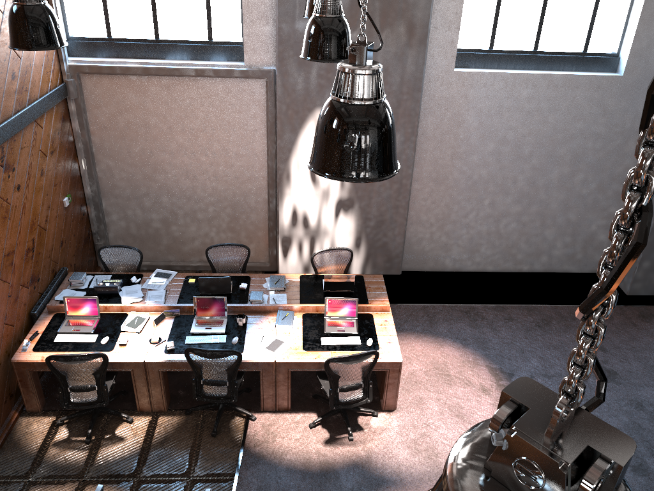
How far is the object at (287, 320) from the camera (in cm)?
658.5
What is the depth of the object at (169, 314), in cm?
657.1
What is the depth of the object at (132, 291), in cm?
700.8
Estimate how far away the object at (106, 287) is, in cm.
704.7
